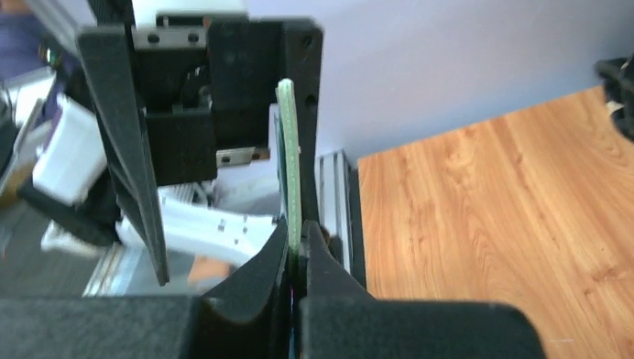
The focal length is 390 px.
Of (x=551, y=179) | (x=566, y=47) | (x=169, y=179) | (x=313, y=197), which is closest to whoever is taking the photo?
(x=313, y=197)

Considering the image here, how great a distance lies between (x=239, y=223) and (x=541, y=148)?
0.462 metres

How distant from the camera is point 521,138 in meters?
0.626

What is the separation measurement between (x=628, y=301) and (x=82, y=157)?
58.1 cm

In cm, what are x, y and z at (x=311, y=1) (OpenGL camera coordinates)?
(-0.9, 26.5, -58.5)

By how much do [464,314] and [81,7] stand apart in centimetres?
72.5

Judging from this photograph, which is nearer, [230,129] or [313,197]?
[313,197]

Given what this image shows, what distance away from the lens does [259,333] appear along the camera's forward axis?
1.96 inches

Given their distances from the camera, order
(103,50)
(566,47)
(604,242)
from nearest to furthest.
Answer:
(103,50) < (604,242) < (566,47)

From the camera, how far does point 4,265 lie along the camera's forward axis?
9.454 ft

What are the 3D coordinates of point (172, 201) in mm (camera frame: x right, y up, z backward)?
(-185, -29, -504)

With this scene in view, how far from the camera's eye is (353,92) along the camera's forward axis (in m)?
0.694

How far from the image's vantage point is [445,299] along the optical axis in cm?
50.0

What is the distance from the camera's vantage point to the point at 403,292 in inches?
20.88

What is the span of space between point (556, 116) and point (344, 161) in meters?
0.367

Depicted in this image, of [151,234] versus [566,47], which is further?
[566,47]

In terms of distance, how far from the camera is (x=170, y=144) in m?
0.226

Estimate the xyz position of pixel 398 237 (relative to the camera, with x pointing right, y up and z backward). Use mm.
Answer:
(122, -88, -595)

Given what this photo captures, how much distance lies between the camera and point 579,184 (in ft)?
1.746

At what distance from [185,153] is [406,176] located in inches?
19.62

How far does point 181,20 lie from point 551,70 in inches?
25.67

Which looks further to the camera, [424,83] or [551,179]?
[424,83]

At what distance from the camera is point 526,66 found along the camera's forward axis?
2.138ft
